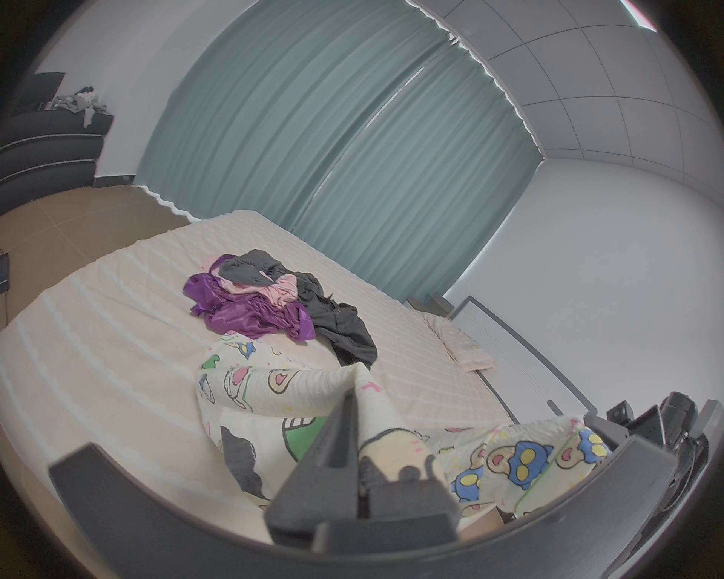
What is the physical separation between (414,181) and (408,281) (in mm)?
961

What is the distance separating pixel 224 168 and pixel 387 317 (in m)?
1.68

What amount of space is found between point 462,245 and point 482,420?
1.68 metres

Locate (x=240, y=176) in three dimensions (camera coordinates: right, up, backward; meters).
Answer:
(-0.951, 0.891, -1.267)

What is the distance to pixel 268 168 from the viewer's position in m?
1.28

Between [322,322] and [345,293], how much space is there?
1.597 feet

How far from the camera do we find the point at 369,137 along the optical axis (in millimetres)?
1299

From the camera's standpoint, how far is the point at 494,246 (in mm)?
1847

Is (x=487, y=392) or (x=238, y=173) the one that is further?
(x=238, y=173)

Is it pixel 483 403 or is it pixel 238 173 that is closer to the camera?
pixel 483 403

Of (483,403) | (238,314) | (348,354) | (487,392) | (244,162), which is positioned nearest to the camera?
(238,314)

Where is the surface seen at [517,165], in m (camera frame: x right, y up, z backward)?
(1.731, 1.370, -1.566)

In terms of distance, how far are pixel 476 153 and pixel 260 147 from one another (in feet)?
6.27

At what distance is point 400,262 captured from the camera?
6.096 ft

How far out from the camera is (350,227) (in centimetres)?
161.2

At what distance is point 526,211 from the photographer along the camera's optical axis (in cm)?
161.8

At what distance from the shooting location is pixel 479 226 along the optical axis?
1833 mm

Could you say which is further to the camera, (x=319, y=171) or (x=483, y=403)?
(x=319, y=171)

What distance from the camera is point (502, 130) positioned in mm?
1379

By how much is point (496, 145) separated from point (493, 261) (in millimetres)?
1214

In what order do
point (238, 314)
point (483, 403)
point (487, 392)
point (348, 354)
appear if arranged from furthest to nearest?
point (487, 392) → point (483, 403) → point (348, 354) → point (238, 314)

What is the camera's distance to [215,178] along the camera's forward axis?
4.013 feet

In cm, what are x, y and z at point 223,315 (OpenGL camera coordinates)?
(-26.7, -5.1, -33.1)
